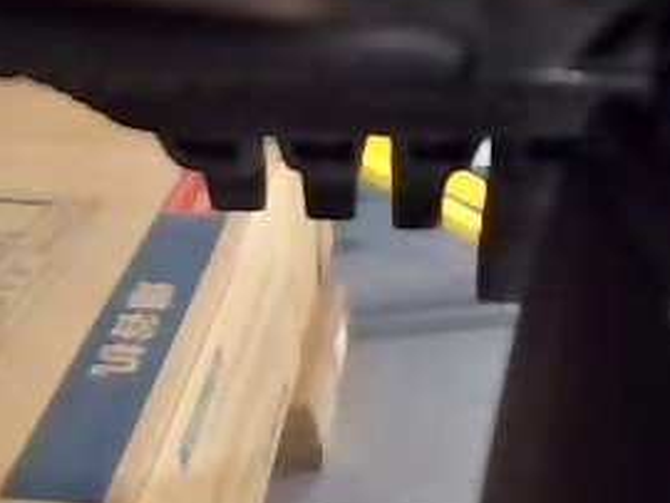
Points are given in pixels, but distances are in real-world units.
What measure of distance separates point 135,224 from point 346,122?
73.0 cm

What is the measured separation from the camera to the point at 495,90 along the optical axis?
0.053 metres

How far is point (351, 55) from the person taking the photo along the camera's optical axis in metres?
0.051

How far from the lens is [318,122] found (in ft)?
0.205

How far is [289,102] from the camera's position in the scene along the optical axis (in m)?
0.058

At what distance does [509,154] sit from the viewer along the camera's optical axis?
8.0 cm

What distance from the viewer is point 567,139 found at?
2.34 inches

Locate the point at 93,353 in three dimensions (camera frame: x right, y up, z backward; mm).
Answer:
(-196, -85, -621)

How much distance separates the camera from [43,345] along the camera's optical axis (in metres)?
0.630

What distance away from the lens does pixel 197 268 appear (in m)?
0.704

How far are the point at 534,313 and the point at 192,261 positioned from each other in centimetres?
67.0

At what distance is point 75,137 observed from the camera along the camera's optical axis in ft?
3.062

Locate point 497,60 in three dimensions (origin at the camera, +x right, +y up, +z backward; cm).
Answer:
(1.1, 1.3, -5.0)

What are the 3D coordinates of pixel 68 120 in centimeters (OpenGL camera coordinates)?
(-33.6, 16.5, -98.2)

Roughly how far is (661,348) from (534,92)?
0.067 ft

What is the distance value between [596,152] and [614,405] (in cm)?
1.8
